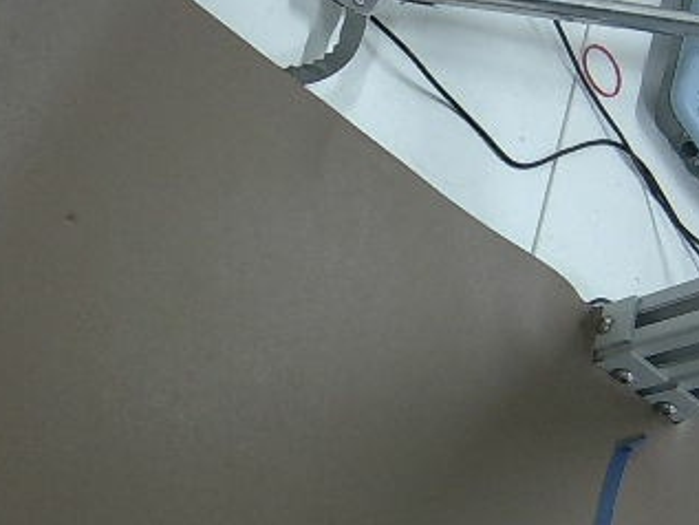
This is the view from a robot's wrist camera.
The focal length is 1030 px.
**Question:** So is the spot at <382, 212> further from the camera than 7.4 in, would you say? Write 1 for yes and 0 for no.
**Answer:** 1

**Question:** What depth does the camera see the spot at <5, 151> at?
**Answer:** Approximately 0.351 m.

